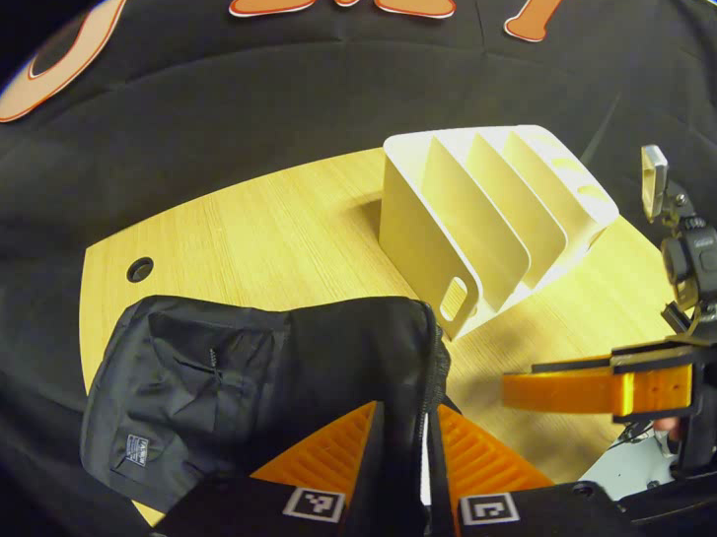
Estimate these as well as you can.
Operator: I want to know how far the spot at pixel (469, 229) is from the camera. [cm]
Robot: 40.0 cm
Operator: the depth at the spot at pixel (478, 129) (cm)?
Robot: 42.4 cm
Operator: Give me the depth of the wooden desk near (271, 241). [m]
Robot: 0.515 m
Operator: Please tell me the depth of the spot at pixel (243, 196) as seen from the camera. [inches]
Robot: 23.3 in
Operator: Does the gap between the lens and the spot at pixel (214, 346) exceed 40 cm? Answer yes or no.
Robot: No
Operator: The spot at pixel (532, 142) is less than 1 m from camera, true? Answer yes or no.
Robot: Yes
